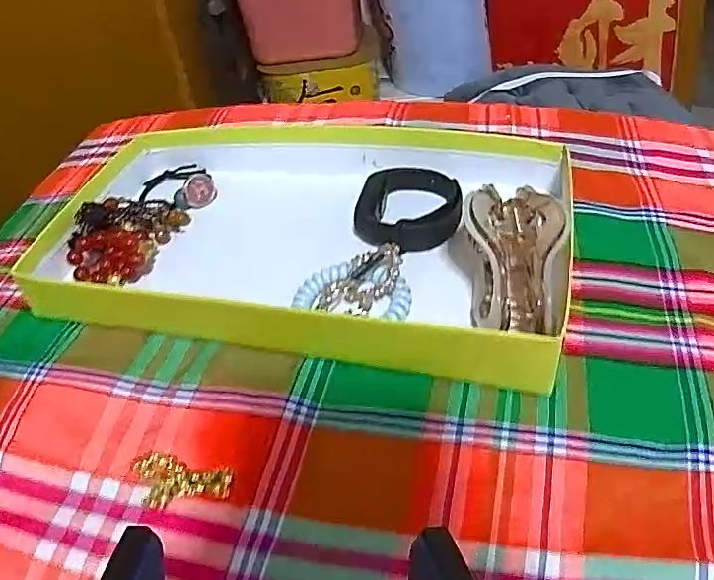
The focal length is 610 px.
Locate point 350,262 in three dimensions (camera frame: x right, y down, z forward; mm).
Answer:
(-3, -13, 297)

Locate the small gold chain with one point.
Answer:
[183,479]

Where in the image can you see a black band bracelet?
(405, 208)

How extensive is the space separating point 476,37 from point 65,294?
937 mm

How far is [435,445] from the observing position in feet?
0.74

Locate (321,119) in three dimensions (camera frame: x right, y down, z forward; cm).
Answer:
(-2.3, -12.5, 43.4)

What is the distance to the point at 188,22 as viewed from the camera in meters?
0.78

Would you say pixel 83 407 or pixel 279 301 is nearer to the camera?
pixel 83 407

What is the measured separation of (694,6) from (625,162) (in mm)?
1040

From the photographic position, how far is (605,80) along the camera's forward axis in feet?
3.01

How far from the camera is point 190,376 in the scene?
0.26m

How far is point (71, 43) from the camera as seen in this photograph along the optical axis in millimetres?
711

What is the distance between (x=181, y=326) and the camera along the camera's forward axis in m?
0.28

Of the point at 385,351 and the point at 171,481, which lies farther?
the point at 385,351

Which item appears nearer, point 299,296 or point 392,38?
point 299,296

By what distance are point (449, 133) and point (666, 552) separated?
24.4 centimetres

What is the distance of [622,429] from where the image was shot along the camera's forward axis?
22.2 cm

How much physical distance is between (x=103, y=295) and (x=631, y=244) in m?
0.27

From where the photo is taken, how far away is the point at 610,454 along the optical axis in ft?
0.70

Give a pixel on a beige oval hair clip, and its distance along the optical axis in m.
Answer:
[519, 257], 0.244 m
